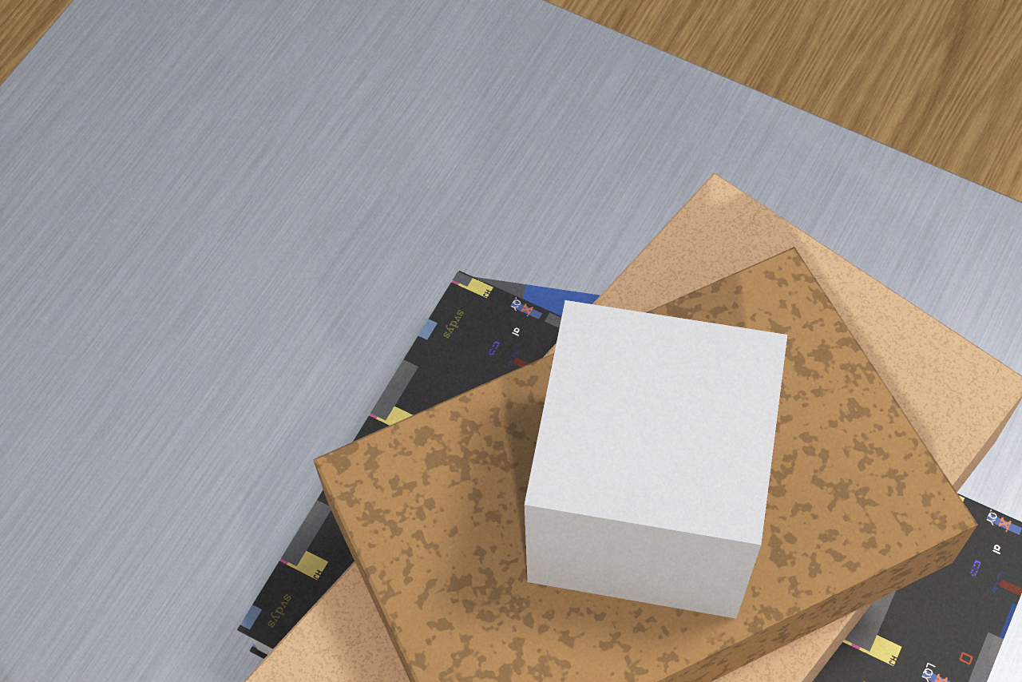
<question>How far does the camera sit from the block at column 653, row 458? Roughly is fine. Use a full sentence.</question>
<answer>The camera sees the block at column 653, row 458 at a depth of 36 cm.</answer>
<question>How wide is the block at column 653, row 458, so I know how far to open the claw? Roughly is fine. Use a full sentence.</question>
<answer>Measured across, the block at column 653, row 458 comes to 5 cm.</answer>
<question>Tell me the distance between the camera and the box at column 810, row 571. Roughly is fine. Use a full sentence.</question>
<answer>The box at column 810, row 571 appears at a camera distance of 40 cm.</answer>
